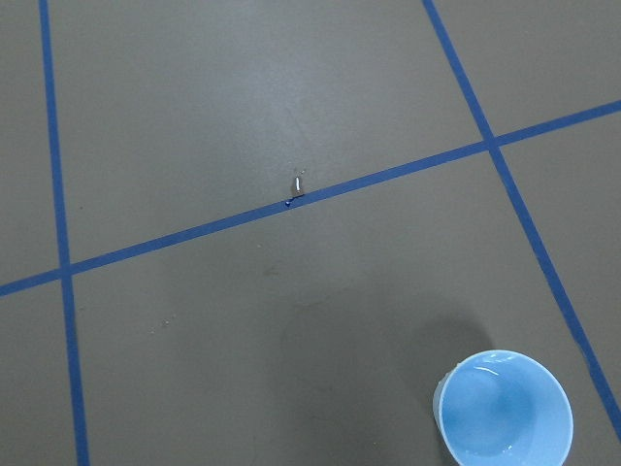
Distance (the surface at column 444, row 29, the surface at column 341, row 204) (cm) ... 21.6
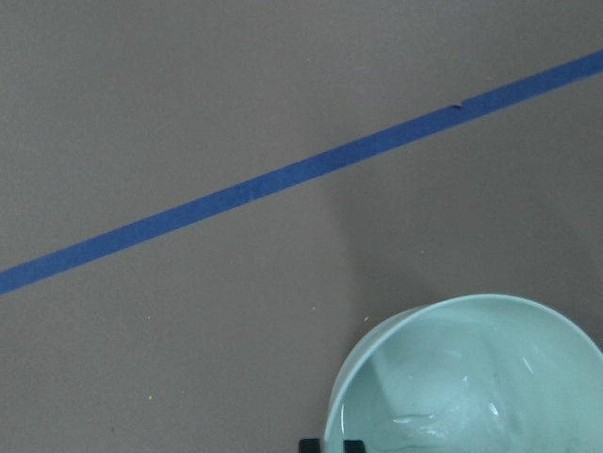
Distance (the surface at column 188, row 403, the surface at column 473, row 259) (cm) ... 15.5
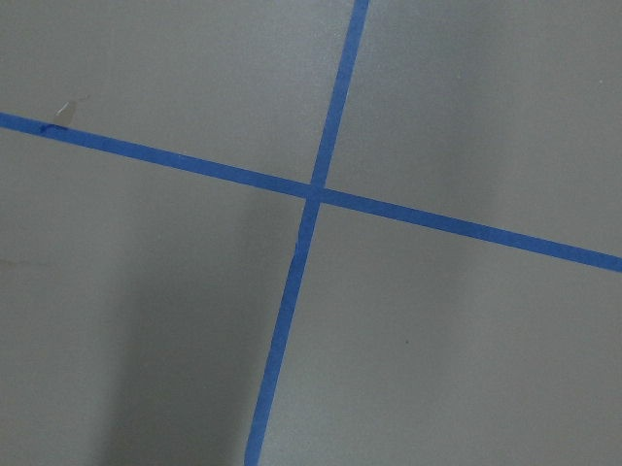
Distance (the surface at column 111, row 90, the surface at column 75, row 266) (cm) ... 12.4
